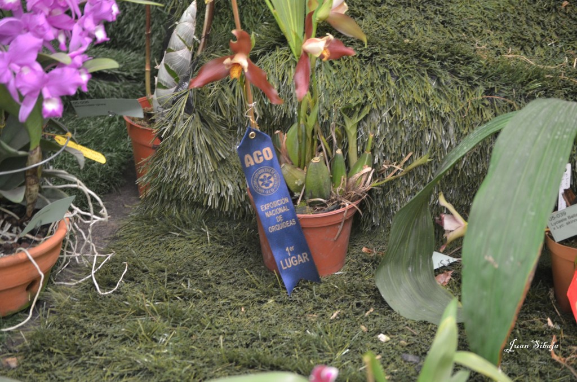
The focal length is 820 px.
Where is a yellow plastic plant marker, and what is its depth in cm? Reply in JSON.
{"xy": [80, 148], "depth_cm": 96.5}
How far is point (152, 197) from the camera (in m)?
1.175
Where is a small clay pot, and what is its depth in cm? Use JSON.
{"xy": [319, 238], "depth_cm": 101.4}
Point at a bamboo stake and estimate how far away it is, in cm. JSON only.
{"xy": [147, 53], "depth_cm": 122.5}
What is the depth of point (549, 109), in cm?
79.2
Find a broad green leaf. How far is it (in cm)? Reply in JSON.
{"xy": [418, 245], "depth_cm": 93.8}
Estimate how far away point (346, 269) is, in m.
1.047
